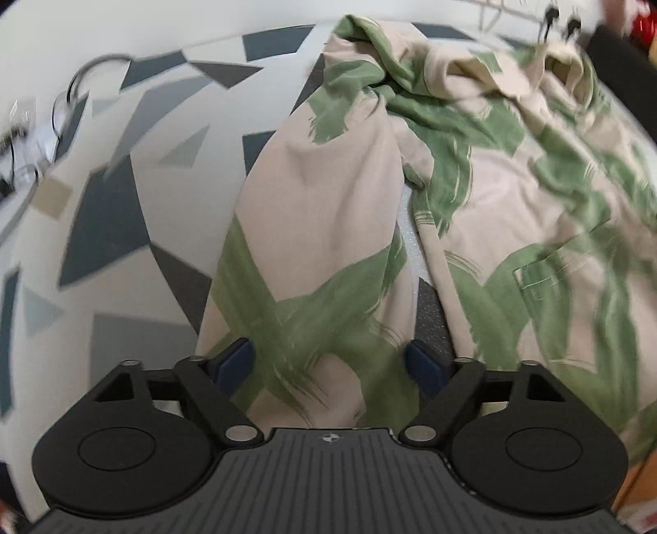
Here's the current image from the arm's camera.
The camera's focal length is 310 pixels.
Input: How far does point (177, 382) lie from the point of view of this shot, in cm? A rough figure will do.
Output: The depth is 8 centimetres.
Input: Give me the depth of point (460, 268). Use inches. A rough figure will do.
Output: About 7 inches.
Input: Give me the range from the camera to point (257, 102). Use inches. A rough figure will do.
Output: Looks like 10 inches.
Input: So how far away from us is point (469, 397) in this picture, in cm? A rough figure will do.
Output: That's 7 centimetres.
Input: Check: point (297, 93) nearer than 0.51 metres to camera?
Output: yes
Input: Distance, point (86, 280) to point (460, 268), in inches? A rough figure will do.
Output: Estimated: 10 inches.
